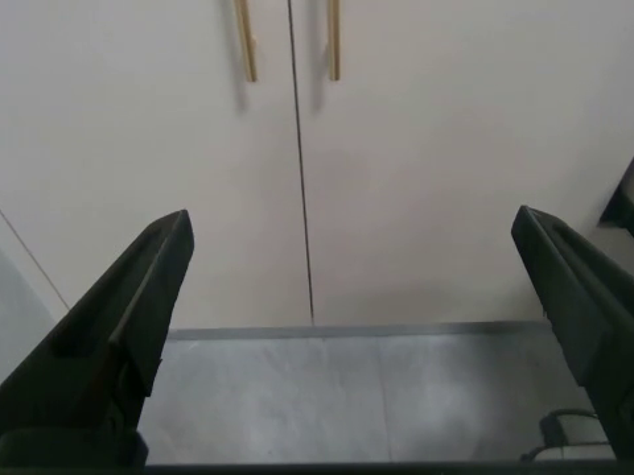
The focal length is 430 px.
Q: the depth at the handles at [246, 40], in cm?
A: 37.5 cm
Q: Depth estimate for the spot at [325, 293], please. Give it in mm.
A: 676 mm
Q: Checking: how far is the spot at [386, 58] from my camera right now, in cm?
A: 42.3 cm
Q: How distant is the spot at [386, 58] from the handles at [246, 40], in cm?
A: 13.8 cm
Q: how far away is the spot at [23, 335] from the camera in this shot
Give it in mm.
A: 623 mm
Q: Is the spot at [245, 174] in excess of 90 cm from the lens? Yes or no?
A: no
